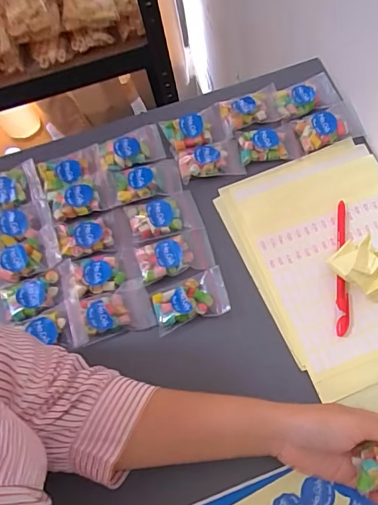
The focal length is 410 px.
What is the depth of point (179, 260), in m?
0.41
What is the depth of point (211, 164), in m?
0.45
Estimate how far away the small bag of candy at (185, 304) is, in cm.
40.4
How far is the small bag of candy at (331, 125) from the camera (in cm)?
47.0
